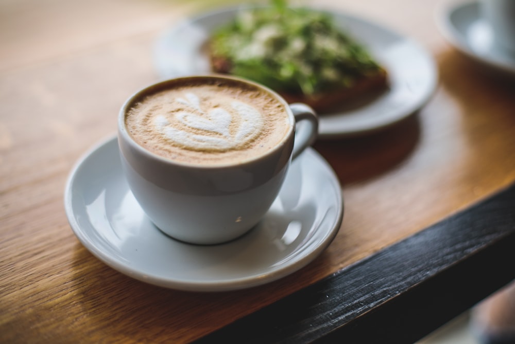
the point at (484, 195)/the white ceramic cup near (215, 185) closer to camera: the white ceramic cup near (215, 185)
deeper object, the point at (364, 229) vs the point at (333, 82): the point at (333, 82)
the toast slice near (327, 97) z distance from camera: 21.7 inches
